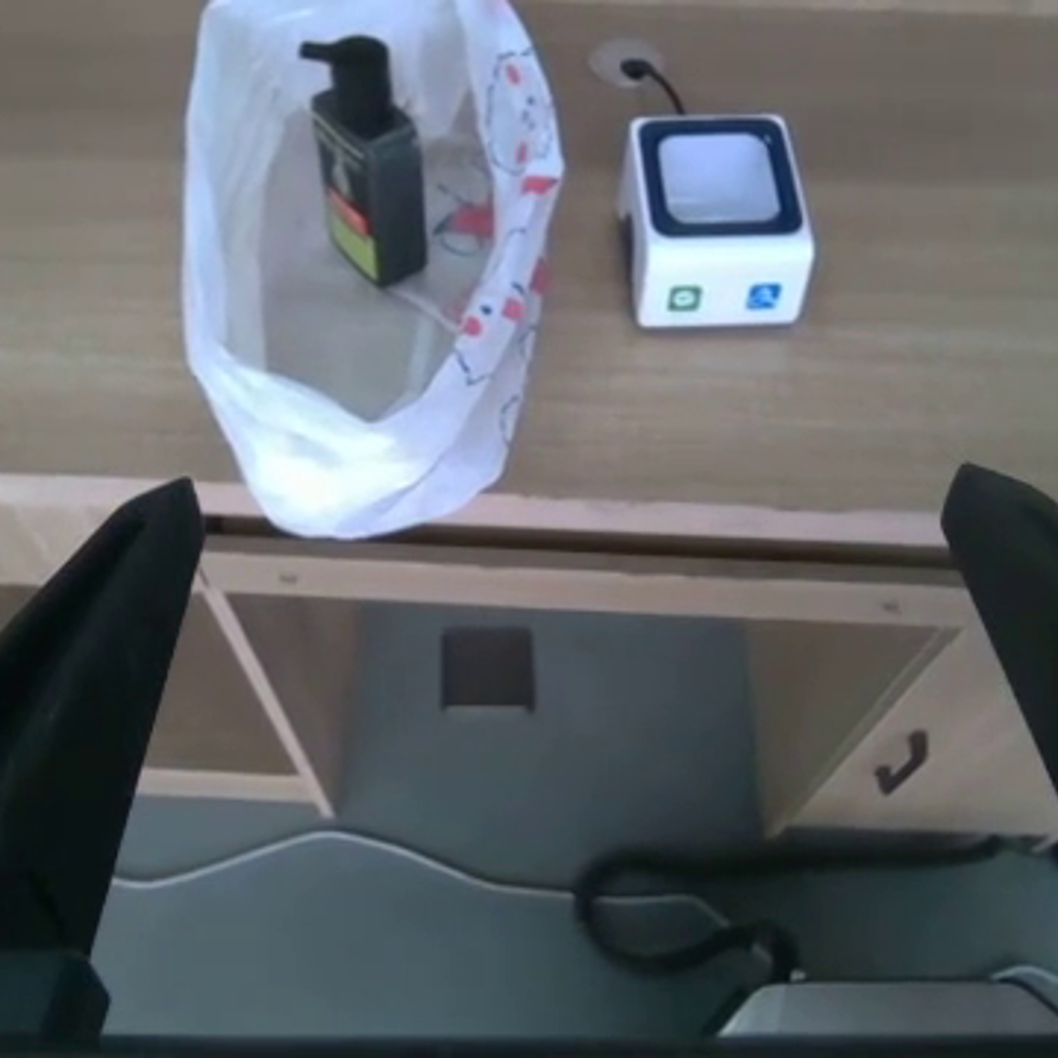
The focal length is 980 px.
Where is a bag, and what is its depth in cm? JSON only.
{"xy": [357, 377], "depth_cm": 53.4}
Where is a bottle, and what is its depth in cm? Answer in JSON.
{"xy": [365, 130], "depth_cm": 50.2}
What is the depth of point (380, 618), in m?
1.267
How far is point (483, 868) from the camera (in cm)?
108.9
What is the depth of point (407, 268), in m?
0.569
